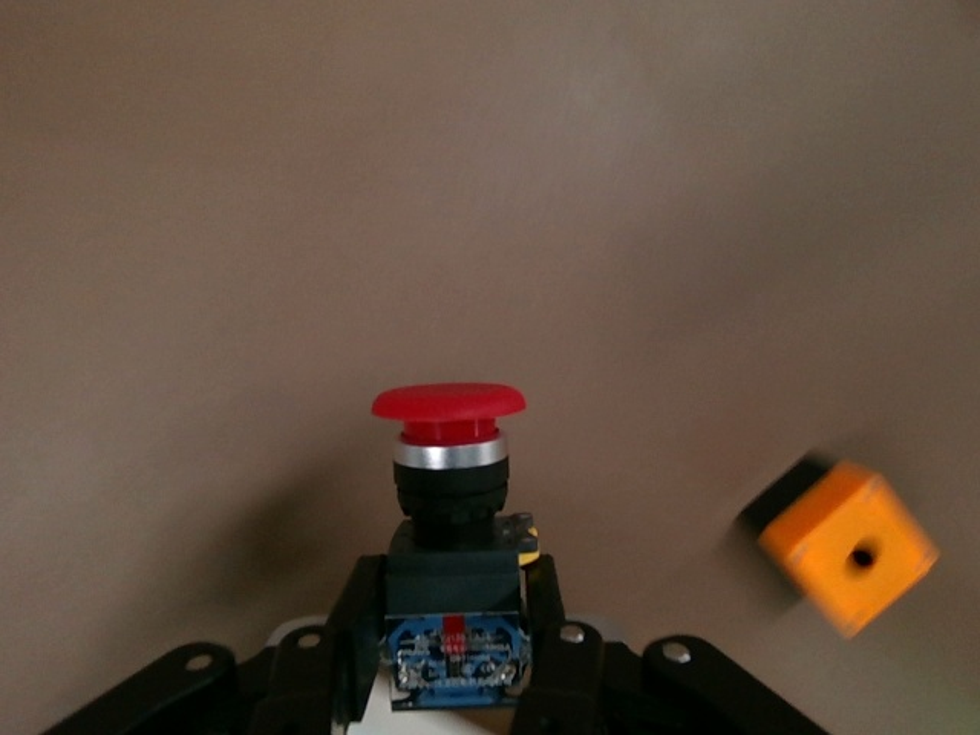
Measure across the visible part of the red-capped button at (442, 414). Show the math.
Actual size ≈ 3.3 cm
Edges: (374, 414), (509, 414)
Size in the image = 509 − 374 = 135 px
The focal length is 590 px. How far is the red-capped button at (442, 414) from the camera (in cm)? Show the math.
Depth = focal length × actual size / size in the image = 590 × 3.3 / 135 = 14.4 cm
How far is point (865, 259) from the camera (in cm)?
40.7
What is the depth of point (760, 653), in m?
0.442
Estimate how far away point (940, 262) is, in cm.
41.4
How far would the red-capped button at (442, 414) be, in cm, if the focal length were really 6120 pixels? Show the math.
Depth = focal length × actual size / size in the image = 6120 × 3.3 / 135 = 149.6 cm
